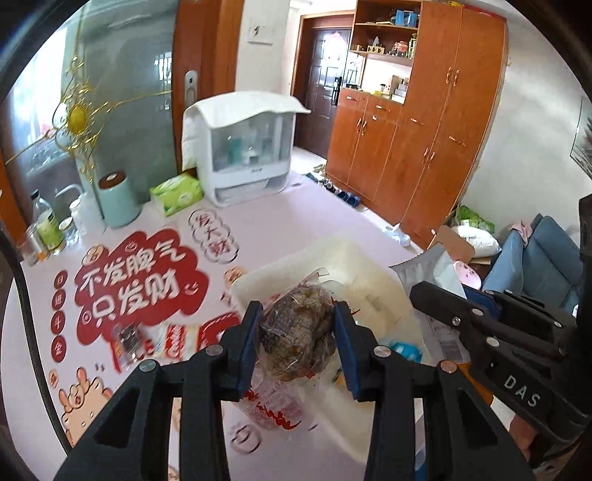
Q1. What's the depth of the surface at (172, 265) in this frame, in cm? Format: JSON
A1. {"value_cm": 44}

Q2. What's the depth of the surface at (175, 378) in this frame, in cm? Format: JSON
A2. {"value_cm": 6}

Q3. What's the depth of the surface at (127, 332) in this frame, in cm? Format: JSON
A3. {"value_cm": 29}

Q4. What's the depth of the surface at (451, 205) in this frame, in cm? Format: JSON
A4. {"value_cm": 142}

Q5. What's the depth of the surface at (299, 62) in this frame, in cm? Format: JSON
A5. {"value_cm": 232}

Q6. What's the depth of the surface at (363, 357) in this frame, in cm? Format: JSON
A6. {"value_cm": 7}

